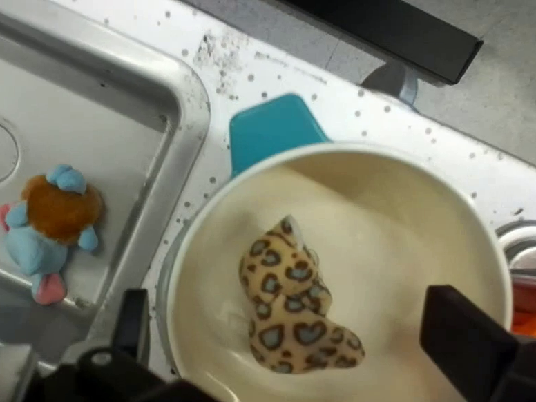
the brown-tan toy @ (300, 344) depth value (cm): 22
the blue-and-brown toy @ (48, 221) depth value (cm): 30
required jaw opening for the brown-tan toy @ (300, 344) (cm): 4
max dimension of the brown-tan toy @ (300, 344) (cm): 6
